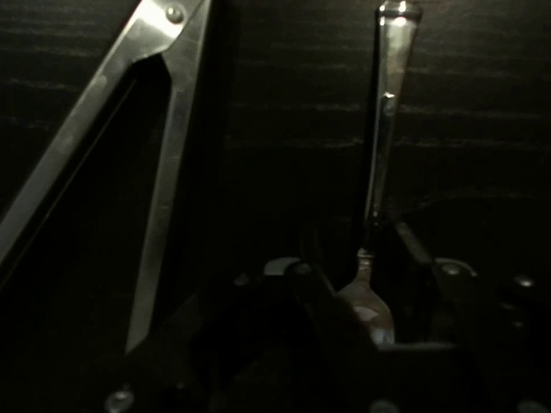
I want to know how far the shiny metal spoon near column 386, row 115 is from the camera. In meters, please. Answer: roughly 0.154 m
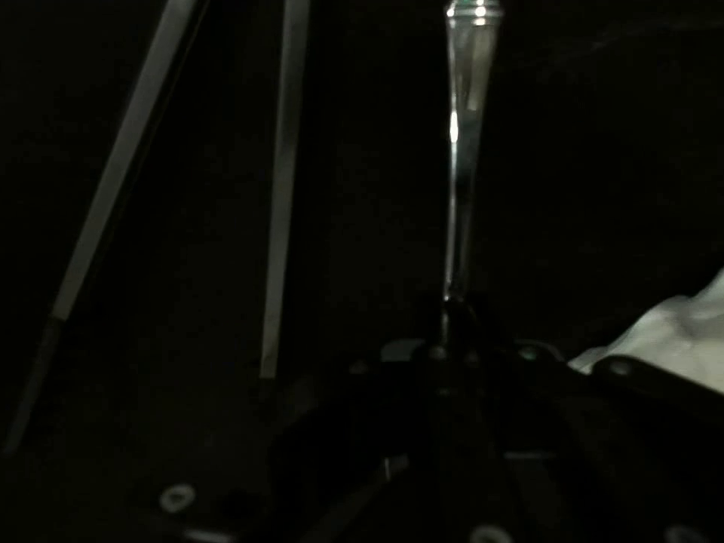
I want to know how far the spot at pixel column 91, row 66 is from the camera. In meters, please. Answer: roughly 0.195 m
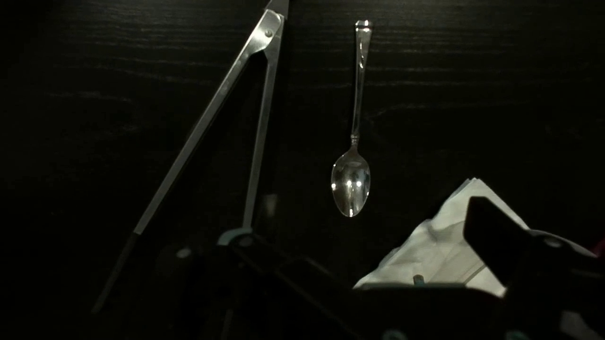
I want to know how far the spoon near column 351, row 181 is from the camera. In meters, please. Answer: roughly 0.304 m
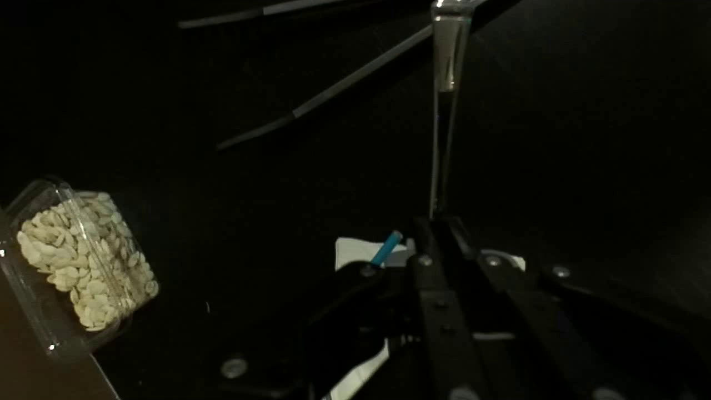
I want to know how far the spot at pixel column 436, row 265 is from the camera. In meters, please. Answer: roughly 0.125 m
